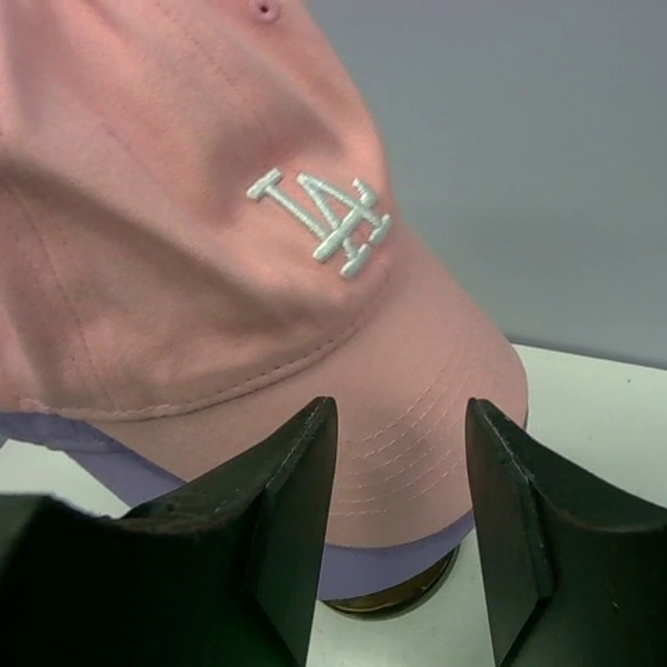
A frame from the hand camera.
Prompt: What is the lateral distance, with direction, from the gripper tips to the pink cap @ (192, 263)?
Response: 49 millimeters left

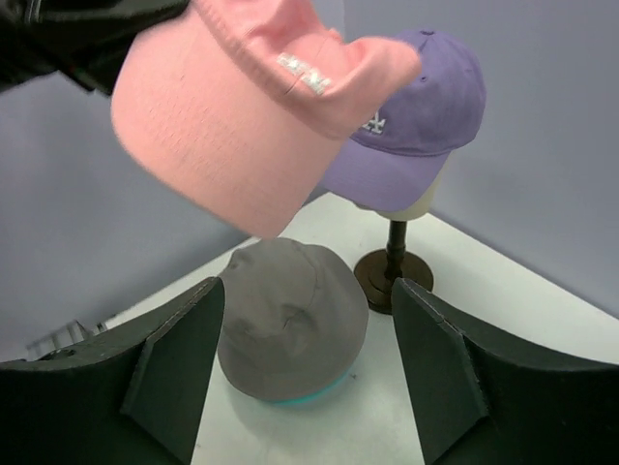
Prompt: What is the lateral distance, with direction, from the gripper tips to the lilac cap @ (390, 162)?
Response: 101 millimeters right

